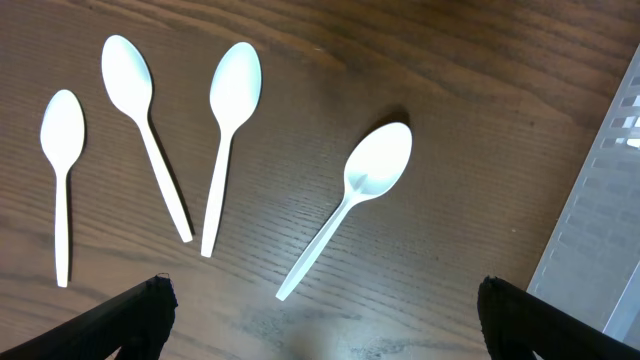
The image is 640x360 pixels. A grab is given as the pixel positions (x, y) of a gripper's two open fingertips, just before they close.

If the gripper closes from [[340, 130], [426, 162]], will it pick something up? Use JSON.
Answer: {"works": true}

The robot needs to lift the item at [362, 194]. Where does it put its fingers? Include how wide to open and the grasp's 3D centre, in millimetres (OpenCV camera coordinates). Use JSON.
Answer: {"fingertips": [[338, 147], [410, 184]], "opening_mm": 59, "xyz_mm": [37, -11, 237]}

